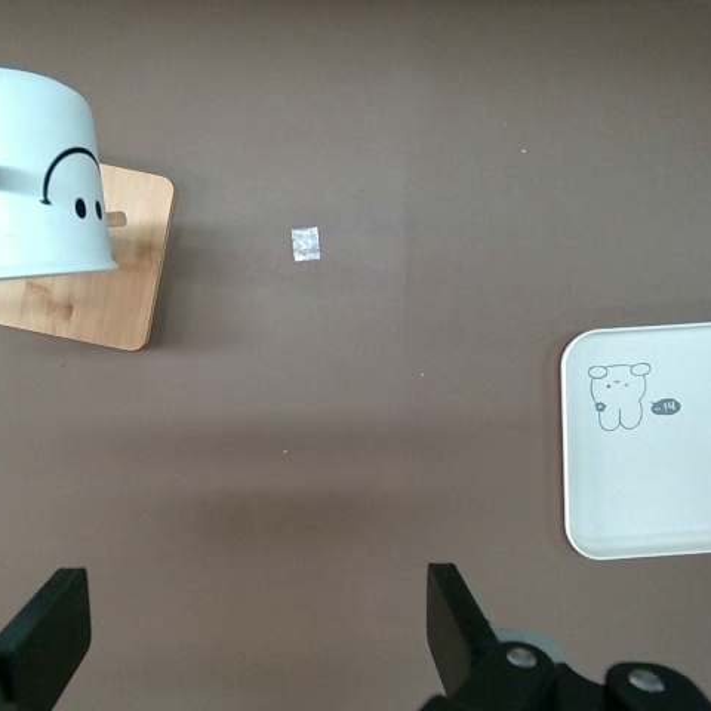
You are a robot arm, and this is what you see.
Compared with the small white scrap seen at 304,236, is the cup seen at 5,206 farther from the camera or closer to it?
closer
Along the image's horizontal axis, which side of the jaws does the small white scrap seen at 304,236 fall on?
right
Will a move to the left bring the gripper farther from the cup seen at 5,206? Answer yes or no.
no
